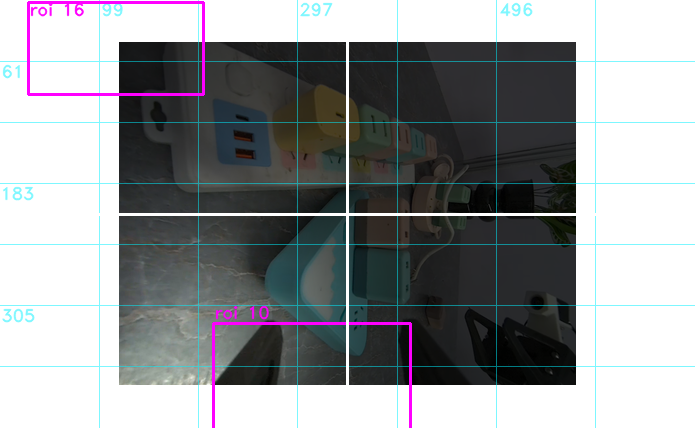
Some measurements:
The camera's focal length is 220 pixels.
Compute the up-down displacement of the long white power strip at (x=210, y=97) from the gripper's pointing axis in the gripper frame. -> Just 83 mm up.
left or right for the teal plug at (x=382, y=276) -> From what I can see, right.
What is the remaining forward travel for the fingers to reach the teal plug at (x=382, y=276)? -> 77 mm in the pointing direction.
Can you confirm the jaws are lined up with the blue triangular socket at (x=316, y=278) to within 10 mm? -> no
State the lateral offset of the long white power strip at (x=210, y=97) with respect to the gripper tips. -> From here, 69 mm to the left.
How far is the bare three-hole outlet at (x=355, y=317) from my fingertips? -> approx 110 mm
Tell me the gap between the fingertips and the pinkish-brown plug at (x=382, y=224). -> The pinkish-brown plug at (x=382, y=224) is 106 mm away.
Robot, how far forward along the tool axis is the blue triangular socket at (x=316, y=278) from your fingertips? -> That'd be 46 mm.
